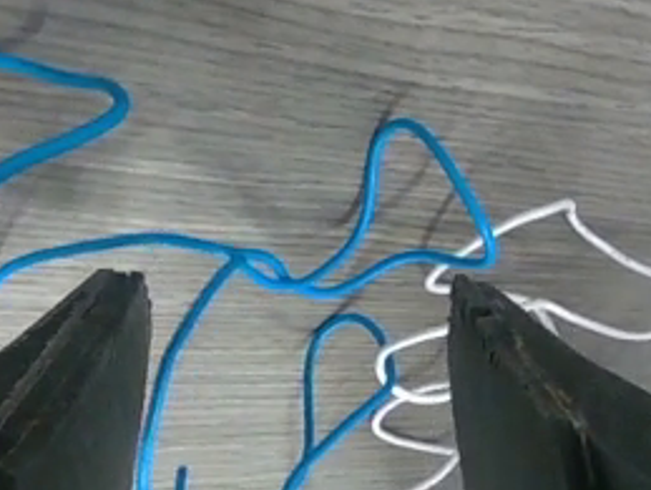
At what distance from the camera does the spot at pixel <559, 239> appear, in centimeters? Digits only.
21.2
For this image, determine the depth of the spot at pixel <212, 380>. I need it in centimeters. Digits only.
20.3
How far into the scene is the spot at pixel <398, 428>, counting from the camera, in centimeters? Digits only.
24.4
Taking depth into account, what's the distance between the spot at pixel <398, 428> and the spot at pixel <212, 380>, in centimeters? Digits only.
6.0
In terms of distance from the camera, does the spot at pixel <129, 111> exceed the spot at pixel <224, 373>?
No.
